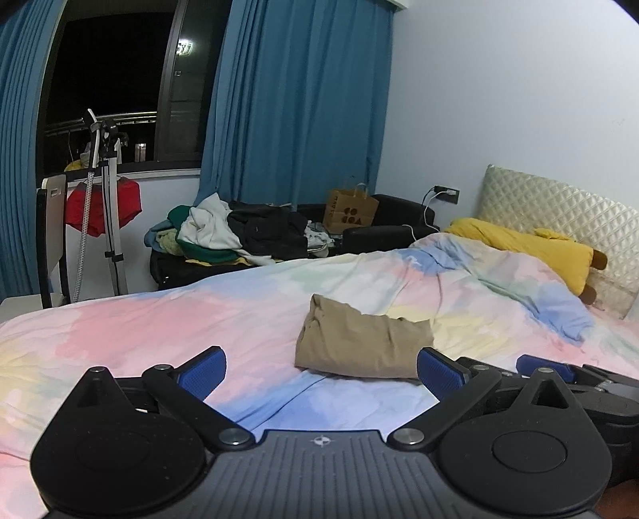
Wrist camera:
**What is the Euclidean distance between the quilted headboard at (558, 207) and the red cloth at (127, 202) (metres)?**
2.048 m.

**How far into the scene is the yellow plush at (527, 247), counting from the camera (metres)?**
1.076 m.

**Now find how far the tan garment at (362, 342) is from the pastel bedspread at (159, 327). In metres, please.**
0.415 m.

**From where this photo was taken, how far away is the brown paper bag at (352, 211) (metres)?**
2.041 m.

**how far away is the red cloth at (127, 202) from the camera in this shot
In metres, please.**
1.198 m.

